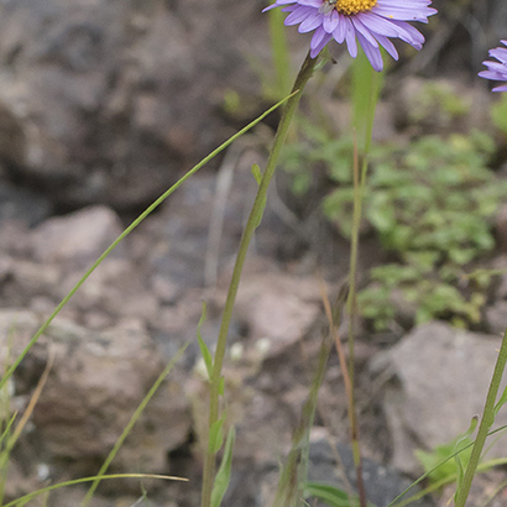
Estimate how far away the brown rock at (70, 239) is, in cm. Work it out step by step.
Edge pixels: (31, 253), (121, 226)
True span ≈ 3.9 cm
Span in pixels = √((121 − 31)² + (253 − 226)²) = 94 px
Focal length ≈ 3180 px
Depth = focal length × true span / span in pixels = 3180 × 3.9 / 94 = 131.9 cm
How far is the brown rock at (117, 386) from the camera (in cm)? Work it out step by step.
Edge pixels: (32, 412), (191, 412)
True span ≈ 5.4 cm
Span in pixels = 191 − 32 = 159 px
Depth = focal length × true span / span in pixels = 3180 × 5.4 / 159 = 108.0 cm
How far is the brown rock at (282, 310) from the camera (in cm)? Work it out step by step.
Edge pixels: (234, 310), (320, 310)
True span ≈ 3.5 cm
Span in pixels = 320 − 234 = 86 px
Depth = focal length × true span / span in pixels = 3180 × 3.5 / 86 = 129.4 cm
